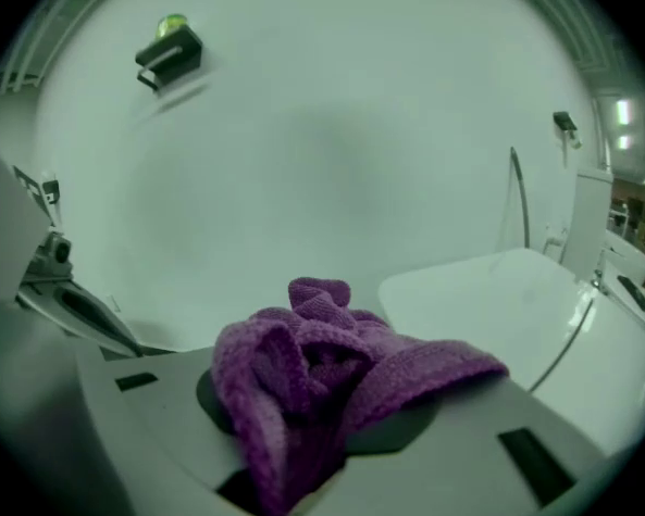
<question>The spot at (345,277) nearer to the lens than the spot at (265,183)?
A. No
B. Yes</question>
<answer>A</answer>
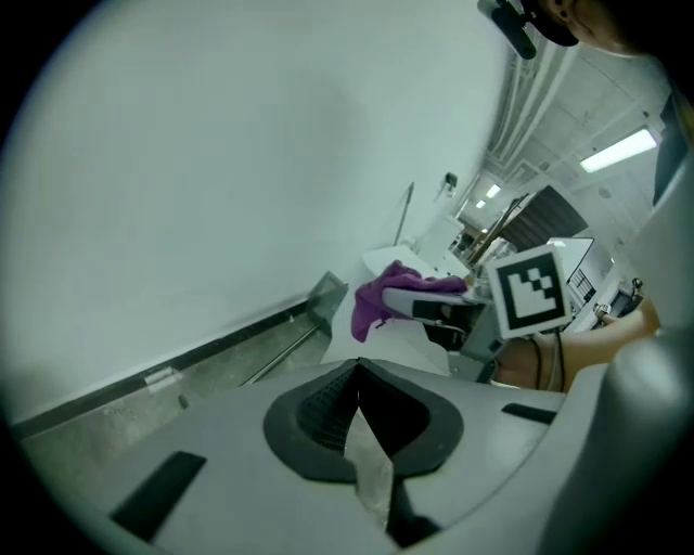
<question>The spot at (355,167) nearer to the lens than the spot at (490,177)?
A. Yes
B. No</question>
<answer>A</answer>
